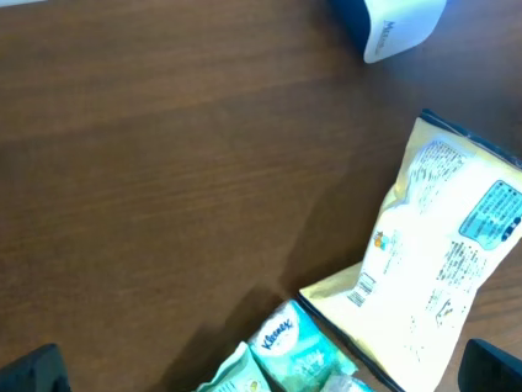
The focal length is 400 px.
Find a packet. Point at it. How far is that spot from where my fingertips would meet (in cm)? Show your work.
Where the fingertips would meet: at (262, 365), depth ~ 9.5 cm
Packet: at (468, 196), depth ~ 33.3 cm
Forward = object depth - fingertip depth = 33.3 - 9.5 = 23.8 cm
Right of the fingertips ~ 17.0 cm
Down from the fingertips ~ -5.6 cm
Distance = sqrt(forward**2 + right**2 + down**2) = sqrt(23.8**2 + 17.0**2 + (-5.6)**2) = 29.8 cm
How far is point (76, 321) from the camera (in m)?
0.326
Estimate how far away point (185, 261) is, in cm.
34.7
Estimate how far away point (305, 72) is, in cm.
40.9
